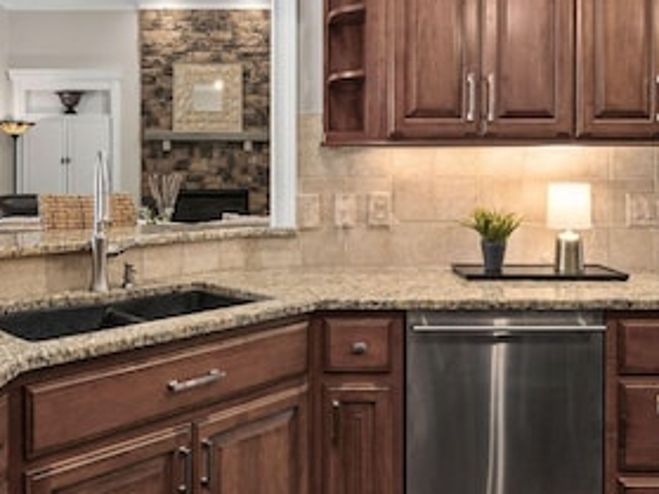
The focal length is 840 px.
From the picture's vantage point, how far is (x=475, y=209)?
3217mm

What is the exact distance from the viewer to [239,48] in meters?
8.64

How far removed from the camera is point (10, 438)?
166 centimetres

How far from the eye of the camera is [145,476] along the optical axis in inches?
76.4

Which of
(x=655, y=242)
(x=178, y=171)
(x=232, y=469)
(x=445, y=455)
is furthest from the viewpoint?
(x=178, y=171)

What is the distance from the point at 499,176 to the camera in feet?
10.6

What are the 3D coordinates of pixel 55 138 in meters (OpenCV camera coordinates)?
(-2.85, -1.13, 8.41)

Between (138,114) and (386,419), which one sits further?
(138,114)

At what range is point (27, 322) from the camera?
224cm

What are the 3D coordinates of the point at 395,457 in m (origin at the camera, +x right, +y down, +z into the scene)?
(0.19, 0.62, 2.57)

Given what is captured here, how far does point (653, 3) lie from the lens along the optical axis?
287 centimetres

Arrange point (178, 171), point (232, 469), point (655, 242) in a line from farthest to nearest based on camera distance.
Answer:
point (178, 171), point (655, 242), point (232, 469)

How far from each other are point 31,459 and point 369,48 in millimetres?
1754

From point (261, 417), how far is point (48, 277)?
735 mm

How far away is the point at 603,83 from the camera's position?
9.48 ft

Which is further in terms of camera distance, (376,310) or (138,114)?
(138,114)

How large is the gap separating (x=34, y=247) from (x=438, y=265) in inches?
61.2

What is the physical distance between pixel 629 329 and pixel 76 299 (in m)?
1.65

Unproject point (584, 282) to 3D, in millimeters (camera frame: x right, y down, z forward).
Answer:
(852, 113, 2901)

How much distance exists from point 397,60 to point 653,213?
1193mm

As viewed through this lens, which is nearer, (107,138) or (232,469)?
(232,469)

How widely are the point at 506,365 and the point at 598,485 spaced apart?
1.51ft

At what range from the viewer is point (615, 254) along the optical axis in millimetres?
3285
